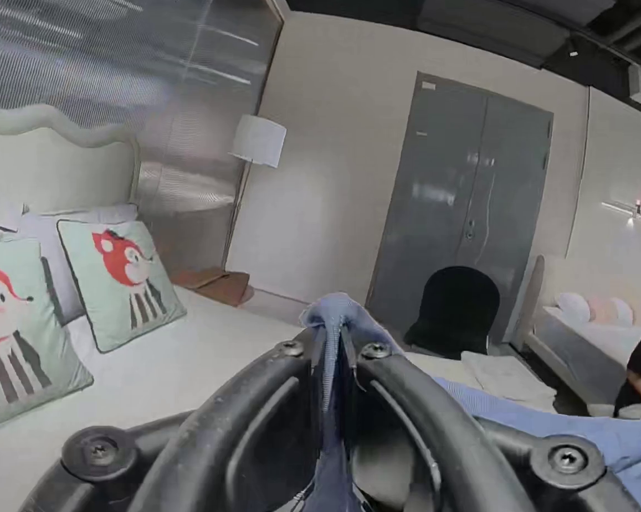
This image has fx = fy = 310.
[request] How far is the surface at [92, 41] away from the surface at [493, 2], in cm? Leave out the unit.
[reply] 258
[request] Depth of the surface at [493, 2] from the viewer, in cm? Leave out the unit.
[reply] 156
[request] Give me the depth of the surface at [92, 41]. Give it in cm. Leave out the unit.
[reply] 84
[request] So how far is the surface at [514, 59] from the surface at [129, 70], in cm? Leave out the unit.
[reply] 319
[request] which is nearer, the surface at [574, 139] or the surface at [129, 70]
[reply] surface at [129, 70]
[request] i need the depth for the surface at [292, 240]
Give it in cm. Leave out the unit.
[reply] 279
